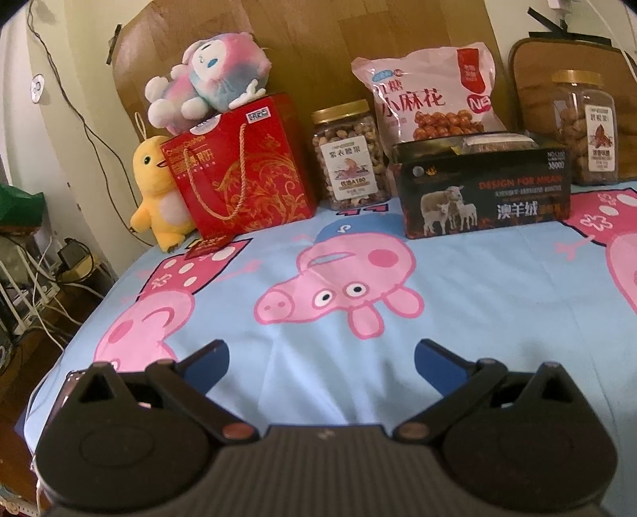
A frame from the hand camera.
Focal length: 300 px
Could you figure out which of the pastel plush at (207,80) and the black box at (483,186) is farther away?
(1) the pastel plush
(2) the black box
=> (1)
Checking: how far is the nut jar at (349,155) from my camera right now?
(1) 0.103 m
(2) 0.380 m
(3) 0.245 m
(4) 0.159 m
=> (2)
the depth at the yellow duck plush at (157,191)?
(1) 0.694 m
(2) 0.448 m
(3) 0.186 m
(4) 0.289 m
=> (2)
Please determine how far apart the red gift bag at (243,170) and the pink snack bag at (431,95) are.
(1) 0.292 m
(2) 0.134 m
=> (1)
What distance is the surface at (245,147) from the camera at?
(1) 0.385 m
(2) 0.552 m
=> (1)
